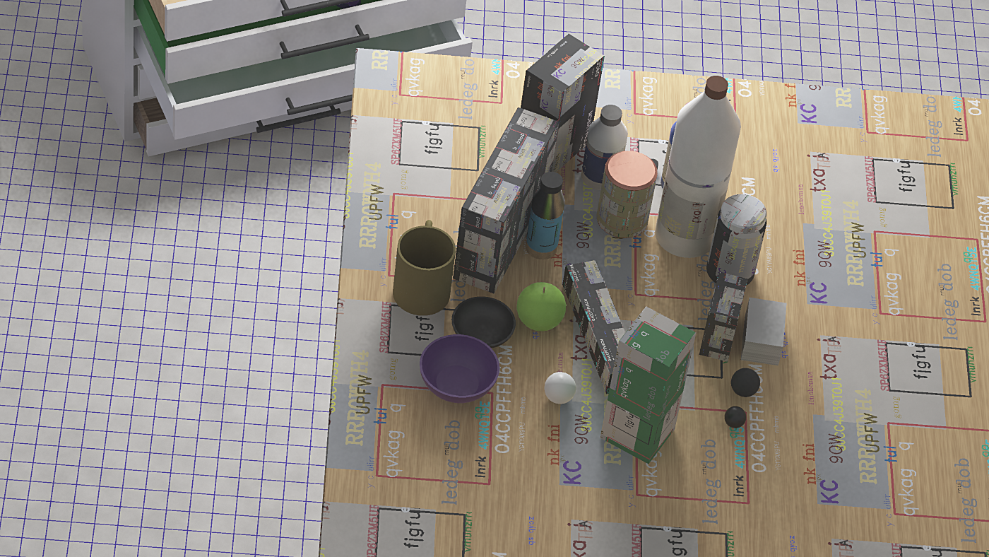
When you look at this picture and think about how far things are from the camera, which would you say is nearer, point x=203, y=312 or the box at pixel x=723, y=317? box at pixel x=723, y=317
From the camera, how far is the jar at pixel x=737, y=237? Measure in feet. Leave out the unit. 14.1
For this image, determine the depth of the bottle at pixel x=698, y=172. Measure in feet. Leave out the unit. 14.0
